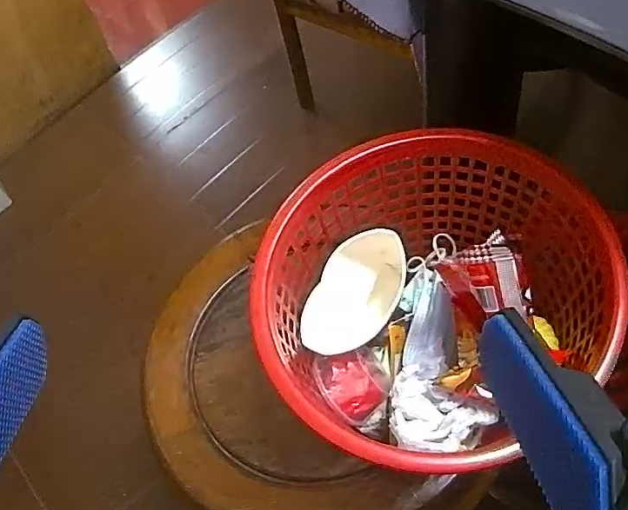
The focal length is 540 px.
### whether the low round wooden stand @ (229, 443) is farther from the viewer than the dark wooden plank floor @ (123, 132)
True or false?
False.

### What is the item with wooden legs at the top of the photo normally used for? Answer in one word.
Sitting

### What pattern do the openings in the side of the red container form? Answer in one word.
Grid

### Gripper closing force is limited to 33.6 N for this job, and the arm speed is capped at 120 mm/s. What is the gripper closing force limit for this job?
33.6 N

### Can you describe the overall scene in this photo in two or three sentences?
A red plastic basket holding discarded items such as wrappers, crumpled white material and a pale container sits in a room with a dark, shiny wooden floor. Beneath it is a round wooden piece, and a chair leg and dark furniture are visible behind. Two blue gripper fingers reach in from the sides.

